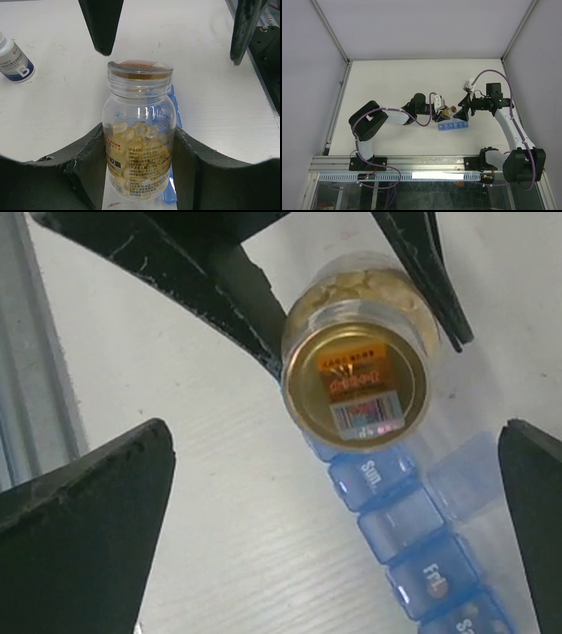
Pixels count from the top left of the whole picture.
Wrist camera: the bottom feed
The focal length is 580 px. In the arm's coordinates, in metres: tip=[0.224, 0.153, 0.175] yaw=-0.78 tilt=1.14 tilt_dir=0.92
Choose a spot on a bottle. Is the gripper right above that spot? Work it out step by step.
Bottle: pixel (355, 352)
Where the gripper would land: (350, 437)
Gap right in the picture ≈ 0.006 m
Gap up in the picture ≈ 0.020 m
Picture right, in the arm's axes = (cos(yaw), sin(yaw)) = (cos(-0.78), sin(-0.78)) = (0.711, -0.703)
Picture up, in the arm's axes = (-sin(yaw), cos(yaw)) = (0.703, 0.711)
Move = gap right × picture right + gap up × picture up = 0.006 × (0.711, -0.703) + 0.020 × (0.703, 0.711) = (0.018, 0.010) m
Goal = tip + move = (0.224, 0.153) + (0.018, 0.010) = (0.242, 0.163) m
Length of the move = √(0.018² + 0.010²) = 0.021 m
Lined up (within 0.02 m)? 0.021 ≥ 0.02, so no
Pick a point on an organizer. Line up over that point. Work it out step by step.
Organizer: pixel (422, 561)
Where the gripper would land: (350, 437)
Gap right in the picture ≈ 0.000 m
Gap up in the picture ≈ -0.045 m
Picture right, in the arm's axes = (cos(yaw), sin(yaw)) = (cos(-0.78), sin(-0.78)) = (0.711, -0.703)
Picture up, in the arm's axes = (-sin(yaw), cos(yaw)) = (0.703, 0.711)
Move = gap right × picture right + gap up × picture up = 0.000 × (0.711, -0.703) + (-0.045) × (0.703, 0.711) = (-0.032, -0.032) m
Goal = tip + move = (0.224, 0.153) + (-0.032, -0.032) = (0.192, 0.121) m
Length of the move = √((-0.032)² + (-0.032)²) = 0.045 m
Already lined up (within 0.02 m)? 0.045 ≥ 0.02, so no
